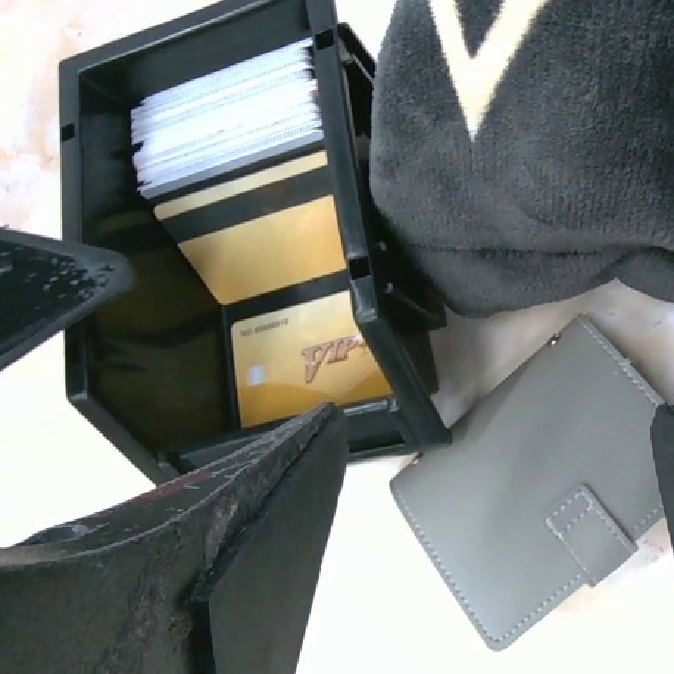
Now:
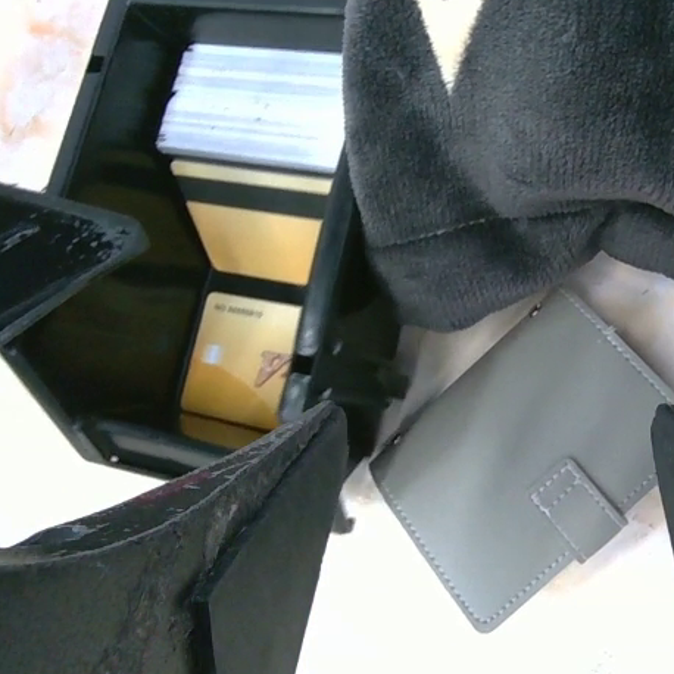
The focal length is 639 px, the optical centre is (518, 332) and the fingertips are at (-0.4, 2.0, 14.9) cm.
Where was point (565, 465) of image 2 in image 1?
[579, 491]
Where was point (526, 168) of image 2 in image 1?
[547, 209]
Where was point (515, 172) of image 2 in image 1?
[537, 212]
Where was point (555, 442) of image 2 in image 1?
[569, 468]
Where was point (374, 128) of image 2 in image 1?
[402, 160]
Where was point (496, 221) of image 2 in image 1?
[514, 251]
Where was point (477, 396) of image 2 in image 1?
[492, 421]
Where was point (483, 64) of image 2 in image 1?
[507, 116]
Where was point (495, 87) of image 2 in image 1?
[517, 137]
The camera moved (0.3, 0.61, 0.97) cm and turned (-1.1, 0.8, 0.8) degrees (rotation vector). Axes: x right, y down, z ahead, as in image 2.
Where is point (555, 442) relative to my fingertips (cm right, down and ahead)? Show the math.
Same point in image 1: (569, 468)
Lens distortion: small, but the point shifts too little to triangulate reliably
Depth ≈ 22.4 cm
Right of the camera = (x − centre x) × depth ÷ focal length = (555 − 518) × 22.4 ÷ 639 = 1.3 cm
Down from the camera = (y − centre y) × depth ÷ focal length = (442 − 332) × 22.4 ÷ 639 = 3.9 cm
From the fingertips = (right, down, depth) − fingertips = (1.3, 3.9, 22.4) − (-0.4, 2.0, 14.9) = (1.7, 1.9, 7.5) cm
Is that point where the fingertips would close? no
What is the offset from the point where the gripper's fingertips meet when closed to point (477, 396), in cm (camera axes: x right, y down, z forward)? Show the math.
Same point in image 1: (492, 421)
Lens distortion: small
Without the rotation = (492, 421) rotated by (1.1, -0.8, -0.8) degrees = (484, 409)
Disparity in y = 409 − 396 = 13 px
Pixels from centre = 409 − 332 = 77 px
Depth = (focal length × move down − pixels from centre × move ahead) ÷ disparity = (639 × 0.61 − 77 × 0.97) ÷ 13 = (389.79 − 74.69) ÷ 13 = 315.1 ÷ 13 = 24.2 cm
Right of the camera = (x − centre x) × depth ÷ focal length = (477 − 518) × 24.2 ÷ 639 = -1.6 cm
Down from the camera = (y − centre y) × depth ÷ focal length = (396 − 332) × 24.2 ÷ 639 = 2.4 cm
From the fingertips = (right, down, depth) − fingertips = (-1.6, 2.4, 24.2) − (-0.4, 2.0, 14.9) = (-1.2, 0.4, 9.3) cm
Is that point where the fingertips would close? no
